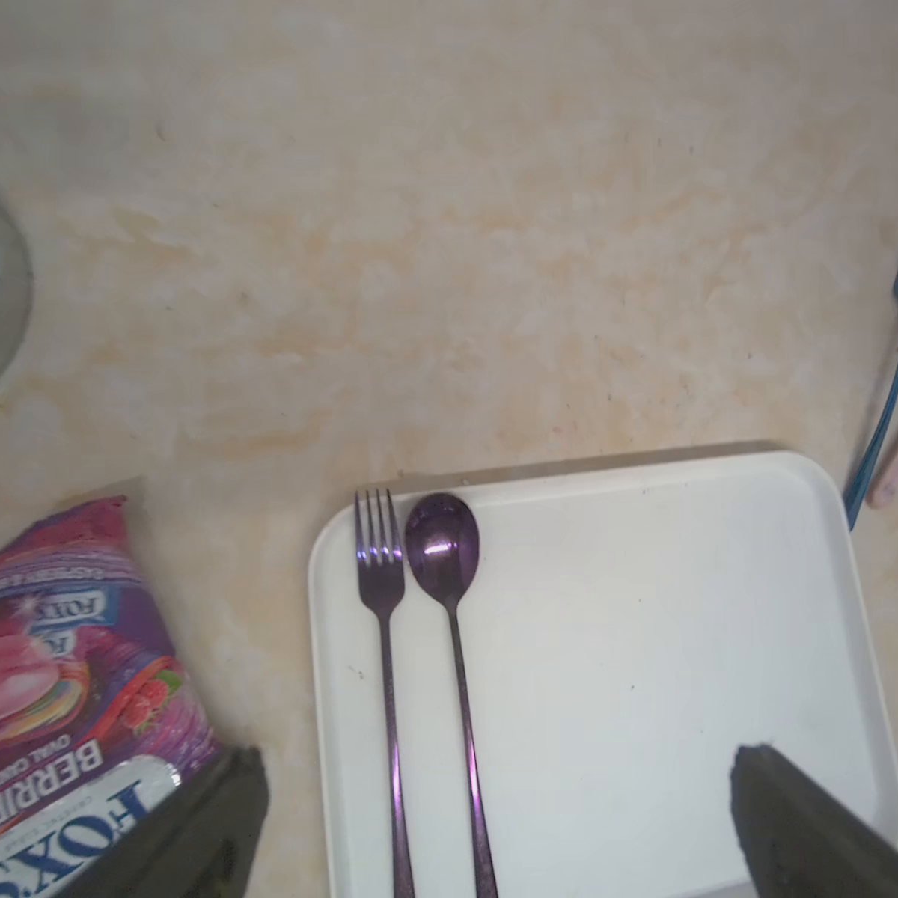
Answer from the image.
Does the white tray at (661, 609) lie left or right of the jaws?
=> Right.
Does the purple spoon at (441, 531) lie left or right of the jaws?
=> Left.
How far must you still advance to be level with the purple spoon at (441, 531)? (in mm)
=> 150 millimetres.
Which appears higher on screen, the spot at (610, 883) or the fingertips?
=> The fingertips.
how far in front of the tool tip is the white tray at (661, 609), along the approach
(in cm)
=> 15.5 centimetres.
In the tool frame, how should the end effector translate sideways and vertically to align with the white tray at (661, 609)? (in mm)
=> 102 millimetres to the right and 102 millimetres down.
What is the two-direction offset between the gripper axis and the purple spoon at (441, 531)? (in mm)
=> 18 millimetres to the left and 51 millimetres down.
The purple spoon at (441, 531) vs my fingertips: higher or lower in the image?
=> Higher.
